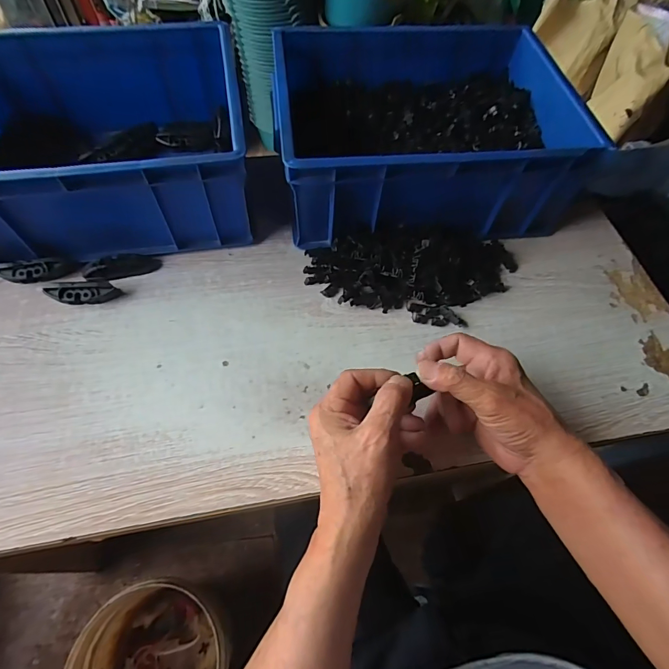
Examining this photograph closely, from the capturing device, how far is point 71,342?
41.5 centimetres

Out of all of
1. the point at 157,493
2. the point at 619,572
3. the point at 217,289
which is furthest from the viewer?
the point at 217,289

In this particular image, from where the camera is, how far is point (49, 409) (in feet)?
1.238

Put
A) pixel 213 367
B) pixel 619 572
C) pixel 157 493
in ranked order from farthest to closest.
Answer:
pixel 213 367, pixel 157 493, pixel 619 572

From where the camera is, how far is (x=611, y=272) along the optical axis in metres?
0.482

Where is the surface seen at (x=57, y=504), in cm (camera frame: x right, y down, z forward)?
(-23.4, 14.4, 33.6)

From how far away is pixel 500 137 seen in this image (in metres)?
0.506

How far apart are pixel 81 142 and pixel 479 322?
0.574 m

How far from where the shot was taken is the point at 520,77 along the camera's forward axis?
0.523 m

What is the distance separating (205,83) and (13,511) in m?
0.538

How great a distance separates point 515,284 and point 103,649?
0.986 m

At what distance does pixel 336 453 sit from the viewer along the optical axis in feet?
0.944

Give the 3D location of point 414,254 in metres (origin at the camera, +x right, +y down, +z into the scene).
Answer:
(0.090, -0.090, 0.449)

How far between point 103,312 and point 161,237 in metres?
0.103

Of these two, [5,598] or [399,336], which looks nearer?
[399,336]

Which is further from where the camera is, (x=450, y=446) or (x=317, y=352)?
(x=317, y=352)

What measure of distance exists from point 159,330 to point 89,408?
9.8cm

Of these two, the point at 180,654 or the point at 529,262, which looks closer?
the point at 529,262

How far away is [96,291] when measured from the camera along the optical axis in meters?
0.426

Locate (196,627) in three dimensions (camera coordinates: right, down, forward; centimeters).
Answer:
(-29.2, 62.3, 84.6)

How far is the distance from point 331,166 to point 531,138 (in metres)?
0.281

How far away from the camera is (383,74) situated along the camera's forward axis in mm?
538

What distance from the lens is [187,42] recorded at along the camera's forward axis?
0.502 meters
